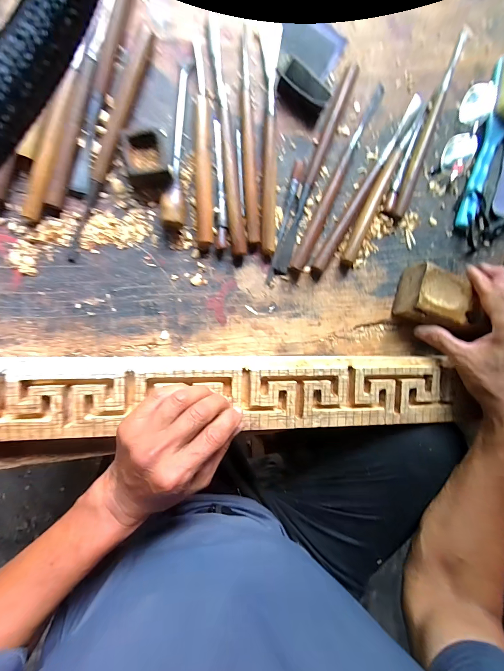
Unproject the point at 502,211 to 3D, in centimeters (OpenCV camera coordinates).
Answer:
(34.7, -17.1, 41.9)

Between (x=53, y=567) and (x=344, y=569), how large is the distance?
36.4 cm

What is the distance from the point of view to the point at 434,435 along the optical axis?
1.258 feet

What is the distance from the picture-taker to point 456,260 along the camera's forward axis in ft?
1.370

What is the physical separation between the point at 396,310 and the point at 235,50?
14.30 inches

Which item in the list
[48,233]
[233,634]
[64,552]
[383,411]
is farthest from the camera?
[383,411]

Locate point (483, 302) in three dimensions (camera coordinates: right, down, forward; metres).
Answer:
(0.271, -0.039, 0.354)

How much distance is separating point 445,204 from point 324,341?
0.250m

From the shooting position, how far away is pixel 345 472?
0.429 metres

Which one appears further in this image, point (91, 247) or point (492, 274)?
point (492, 274)

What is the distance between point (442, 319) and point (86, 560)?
45.3 cm

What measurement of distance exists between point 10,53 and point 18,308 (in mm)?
261

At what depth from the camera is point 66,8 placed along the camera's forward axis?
314 millimetres

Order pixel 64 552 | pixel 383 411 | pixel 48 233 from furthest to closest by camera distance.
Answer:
pixel 383 411 > pixel 48 233 > pixel 64 552

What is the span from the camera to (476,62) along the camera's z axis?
1.338 feet

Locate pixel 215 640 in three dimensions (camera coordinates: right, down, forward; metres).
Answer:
(-0.027, 0.223, 0.221)

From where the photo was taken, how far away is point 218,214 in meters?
0.352

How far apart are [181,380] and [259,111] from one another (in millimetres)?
330

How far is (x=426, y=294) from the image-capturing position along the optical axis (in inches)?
14.14

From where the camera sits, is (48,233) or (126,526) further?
(48,233)

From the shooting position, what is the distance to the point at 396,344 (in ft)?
1.336

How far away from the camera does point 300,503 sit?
46.0 cm
